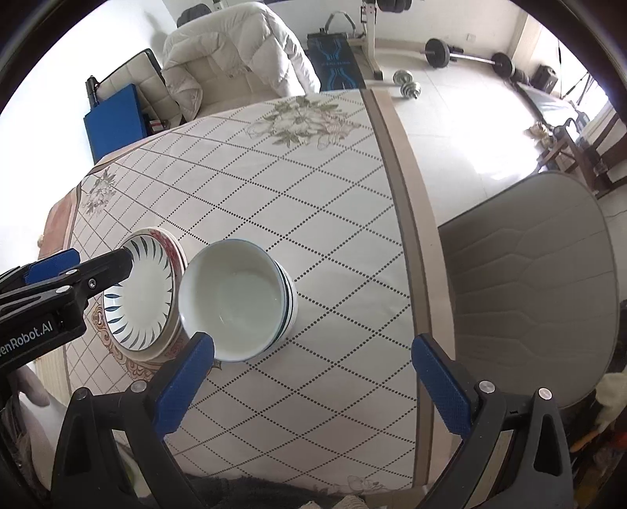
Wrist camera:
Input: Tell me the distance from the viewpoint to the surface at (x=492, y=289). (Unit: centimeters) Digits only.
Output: 38
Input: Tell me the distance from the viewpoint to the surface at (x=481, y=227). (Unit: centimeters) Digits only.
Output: 40
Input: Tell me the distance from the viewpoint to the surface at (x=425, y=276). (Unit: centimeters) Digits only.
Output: 28
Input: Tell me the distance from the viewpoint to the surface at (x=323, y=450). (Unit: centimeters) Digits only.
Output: 25
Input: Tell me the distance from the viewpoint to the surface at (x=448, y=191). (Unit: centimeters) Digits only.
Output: 103
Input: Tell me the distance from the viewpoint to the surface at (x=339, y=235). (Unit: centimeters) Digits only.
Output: 31
